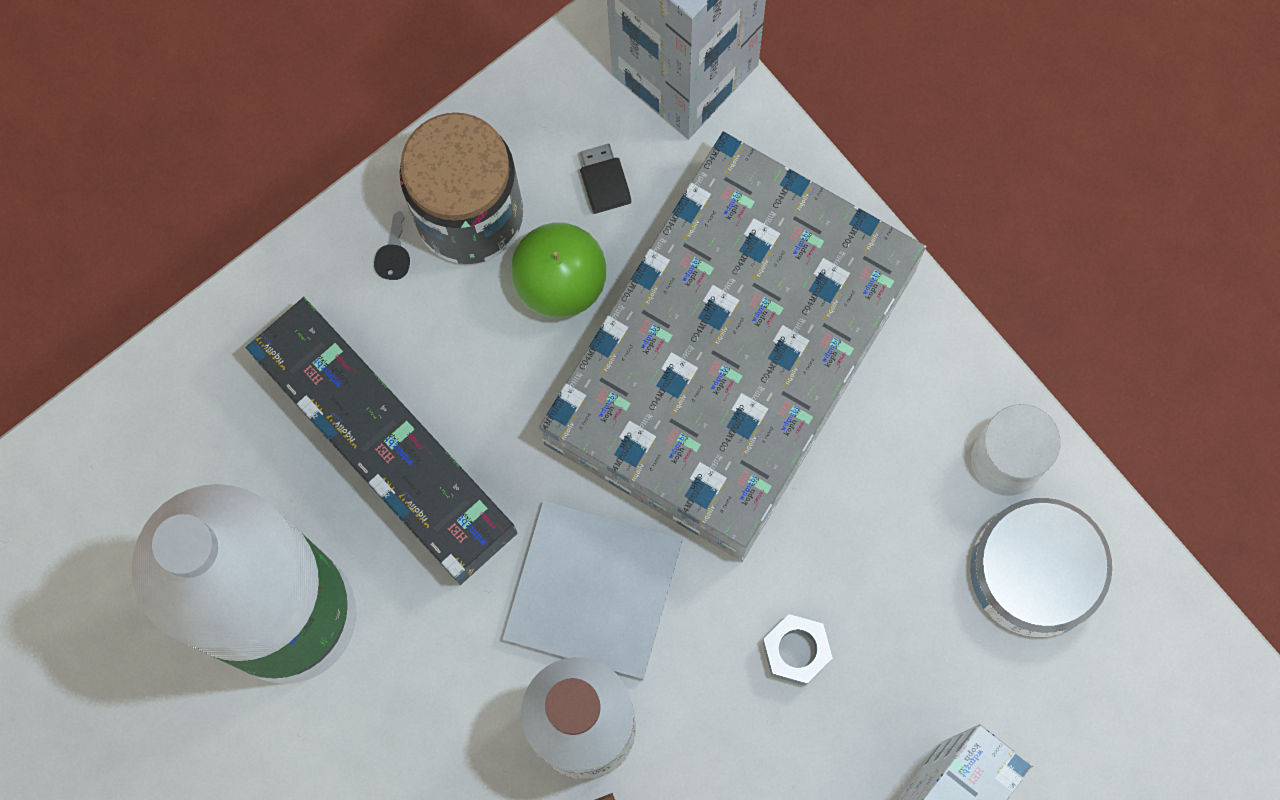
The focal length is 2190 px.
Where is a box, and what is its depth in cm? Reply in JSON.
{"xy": [382, 440], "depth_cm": 137.8}
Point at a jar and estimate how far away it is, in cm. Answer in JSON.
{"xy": [461, 188], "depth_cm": 134.1}
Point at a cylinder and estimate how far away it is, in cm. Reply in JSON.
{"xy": [1015, 449], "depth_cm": 134.7}
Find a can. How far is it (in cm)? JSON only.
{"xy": [1041, 567], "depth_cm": 136.1}
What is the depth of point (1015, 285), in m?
2.298
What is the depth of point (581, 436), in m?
1.355
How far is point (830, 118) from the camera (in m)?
2.340
